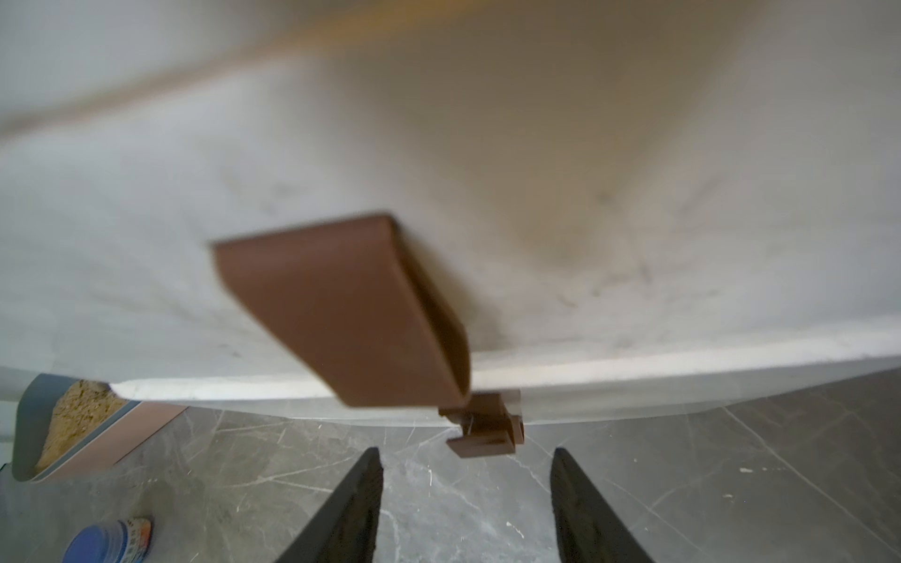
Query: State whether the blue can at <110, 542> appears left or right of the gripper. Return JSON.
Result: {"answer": "left"}
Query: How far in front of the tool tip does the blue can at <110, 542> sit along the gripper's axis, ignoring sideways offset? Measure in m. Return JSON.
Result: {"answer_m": 0.057}
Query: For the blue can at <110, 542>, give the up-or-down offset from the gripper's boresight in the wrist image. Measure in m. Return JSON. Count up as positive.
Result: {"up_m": -0.160}
